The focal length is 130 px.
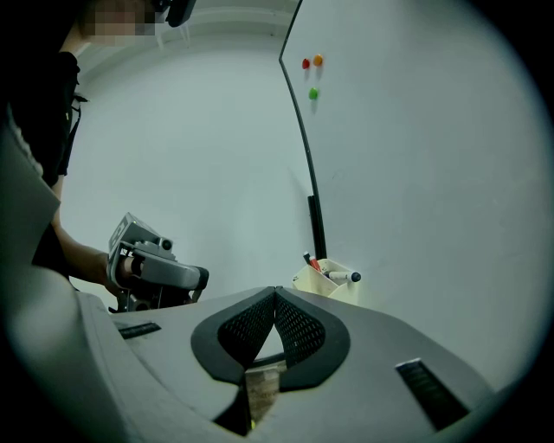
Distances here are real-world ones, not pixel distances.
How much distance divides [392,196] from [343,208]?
0.331 feet

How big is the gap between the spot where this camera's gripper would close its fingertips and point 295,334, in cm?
4.8

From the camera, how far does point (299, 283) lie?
28.8 cm

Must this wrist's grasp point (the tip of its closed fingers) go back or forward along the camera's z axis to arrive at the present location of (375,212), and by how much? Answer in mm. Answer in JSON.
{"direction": "forward", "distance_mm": 55}

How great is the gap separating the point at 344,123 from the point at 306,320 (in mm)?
264

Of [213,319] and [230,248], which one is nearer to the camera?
[213,319]

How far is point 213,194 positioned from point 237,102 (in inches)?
26.38

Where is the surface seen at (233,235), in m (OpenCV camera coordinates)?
(-0.234, 0.081, 0.675)

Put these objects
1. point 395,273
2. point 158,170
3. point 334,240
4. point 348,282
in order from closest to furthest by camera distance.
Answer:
point 395,273
point 348,282
point 334,240
point 158,170

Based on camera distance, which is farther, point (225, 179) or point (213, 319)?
point (225, 179)

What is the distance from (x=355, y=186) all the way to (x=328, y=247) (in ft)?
0.527

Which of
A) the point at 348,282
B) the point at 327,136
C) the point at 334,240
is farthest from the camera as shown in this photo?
the point at 334,240

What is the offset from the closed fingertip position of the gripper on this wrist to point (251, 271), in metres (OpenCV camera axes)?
(-0.136, 0.229, 0.586)

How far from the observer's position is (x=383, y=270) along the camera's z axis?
15.2 centimetres

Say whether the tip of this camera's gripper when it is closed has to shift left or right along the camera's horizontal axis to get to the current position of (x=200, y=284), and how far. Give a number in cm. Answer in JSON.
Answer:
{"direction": "left", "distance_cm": 6.9}

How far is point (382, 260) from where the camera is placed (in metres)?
0.155

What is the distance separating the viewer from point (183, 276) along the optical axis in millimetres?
105

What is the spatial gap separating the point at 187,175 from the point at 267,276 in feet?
2.388

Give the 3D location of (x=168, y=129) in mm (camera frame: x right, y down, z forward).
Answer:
(-684, -575, 578)

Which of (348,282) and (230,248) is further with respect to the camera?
(230,248)

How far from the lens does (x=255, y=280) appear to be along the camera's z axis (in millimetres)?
697

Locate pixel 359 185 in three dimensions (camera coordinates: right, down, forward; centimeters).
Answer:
(12.9, -5.5, 18.1)

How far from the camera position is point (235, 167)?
685 mm

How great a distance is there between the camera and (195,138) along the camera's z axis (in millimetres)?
626

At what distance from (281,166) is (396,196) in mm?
707

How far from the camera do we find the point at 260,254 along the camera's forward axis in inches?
27.89

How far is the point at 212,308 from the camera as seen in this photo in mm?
61
